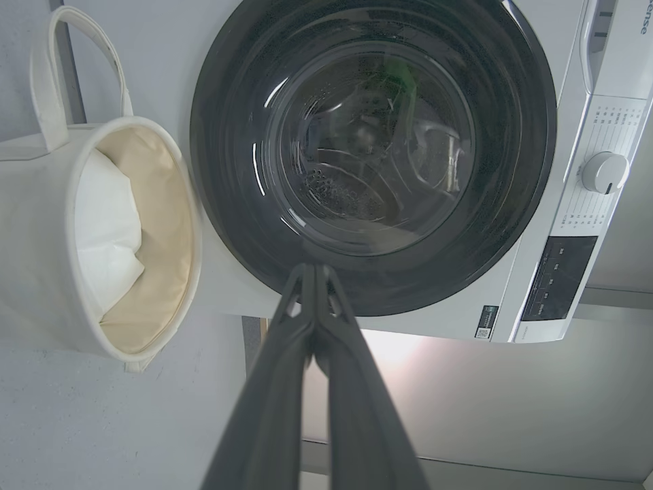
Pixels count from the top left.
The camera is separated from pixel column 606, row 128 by 410 millimetres.
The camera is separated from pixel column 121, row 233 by 487 millimetres.
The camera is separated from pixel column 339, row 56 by 442 millimetres.
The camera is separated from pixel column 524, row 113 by 393 millimetres.
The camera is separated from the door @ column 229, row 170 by 478 millimetres.
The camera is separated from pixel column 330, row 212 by 539 millimetres.
